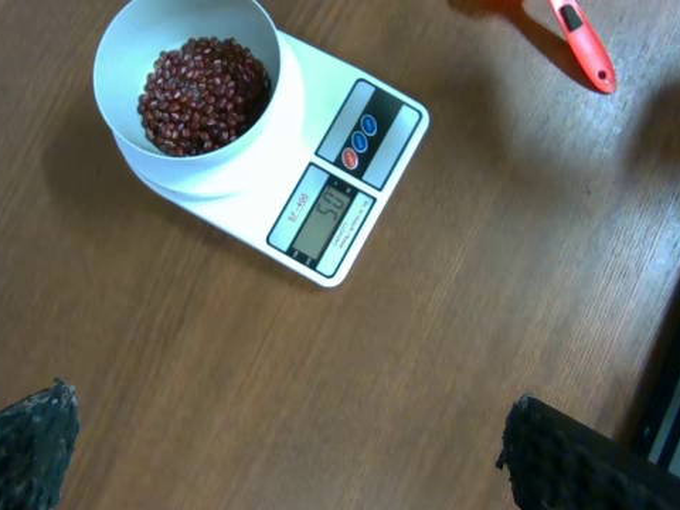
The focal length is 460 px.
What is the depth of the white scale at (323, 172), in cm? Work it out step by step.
Physical size ≈ 15.2 cm
Opposite edges: (231, 234), (331, 57)
Apparent size = √((331 - 231)² + (234 - 57)²) = 203 px
Depth = focal length × physical size / apparent size = 460 × 15.2 / 203 = 34.4 cm
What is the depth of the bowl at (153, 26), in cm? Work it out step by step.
Physical size ≈ 11.7 cm
Opposite edges: (95, 92), (276, 92)
Apparent size = 276 - 95 = 181 px
Depth = focal length × physical size / apparent size = 460 × 11.7 / 181 = 29.7 cm
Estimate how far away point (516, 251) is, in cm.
33.8
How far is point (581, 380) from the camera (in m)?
0.323
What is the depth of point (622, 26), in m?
0.354
